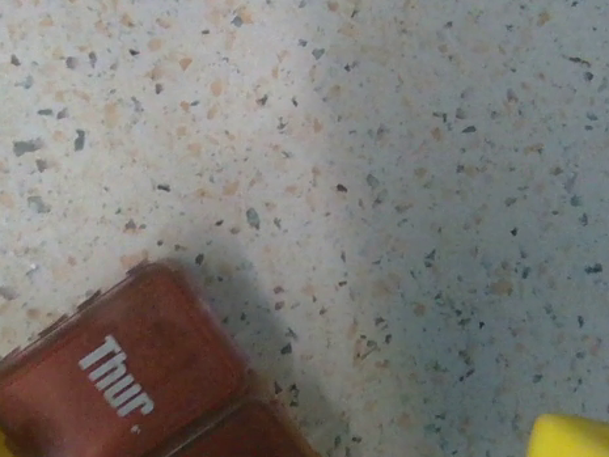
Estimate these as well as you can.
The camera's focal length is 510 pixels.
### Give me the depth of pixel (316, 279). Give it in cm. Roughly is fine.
11

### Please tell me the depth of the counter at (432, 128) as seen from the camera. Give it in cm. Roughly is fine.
12

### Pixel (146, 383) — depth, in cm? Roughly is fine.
9

